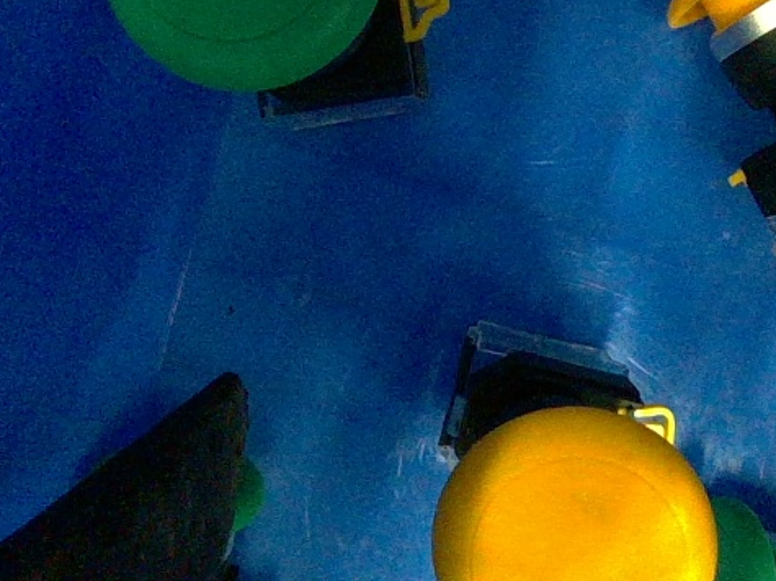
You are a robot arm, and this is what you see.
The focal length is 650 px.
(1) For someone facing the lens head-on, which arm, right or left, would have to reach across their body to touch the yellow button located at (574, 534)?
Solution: Right.
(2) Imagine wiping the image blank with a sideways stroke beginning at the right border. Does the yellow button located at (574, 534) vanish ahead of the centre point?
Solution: Yes.
